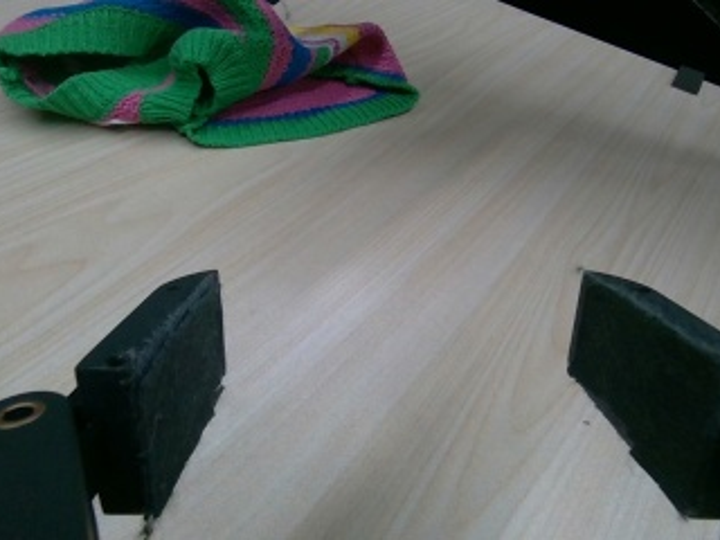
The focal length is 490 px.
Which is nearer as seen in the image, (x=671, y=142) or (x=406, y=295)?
(x=406, y=295)

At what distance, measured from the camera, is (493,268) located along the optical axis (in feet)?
0.73

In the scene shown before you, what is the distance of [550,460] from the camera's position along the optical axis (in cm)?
16.6

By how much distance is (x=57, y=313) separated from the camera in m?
0.18

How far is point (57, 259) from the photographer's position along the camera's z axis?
193 mm

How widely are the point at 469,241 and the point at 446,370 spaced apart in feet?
0.24

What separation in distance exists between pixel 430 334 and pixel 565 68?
0.971ft

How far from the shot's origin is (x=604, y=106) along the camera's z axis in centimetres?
34.9

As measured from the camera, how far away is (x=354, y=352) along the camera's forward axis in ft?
0.60

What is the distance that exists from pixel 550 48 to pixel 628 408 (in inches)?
15.76

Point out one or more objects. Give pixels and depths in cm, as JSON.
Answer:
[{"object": "garment", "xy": [205, 68], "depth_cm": 24.0}]

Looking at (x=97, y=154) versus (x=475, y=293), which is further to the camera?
(x=97, y=154)

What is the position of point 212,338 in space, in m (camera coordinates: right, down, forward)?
(-0.026, 0.012, 0.087)

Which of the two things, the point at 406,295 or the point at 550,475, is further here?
the point at 406,295

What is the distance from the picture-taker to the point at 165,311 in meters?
0.08

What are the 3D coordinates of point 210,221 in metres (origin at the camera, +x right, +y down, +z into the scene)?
(-0.067, -0.022, 0.219)

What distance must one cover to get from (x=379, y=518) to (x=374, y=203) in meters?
0.14

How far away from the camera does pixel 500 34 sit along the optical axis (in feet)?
1.35
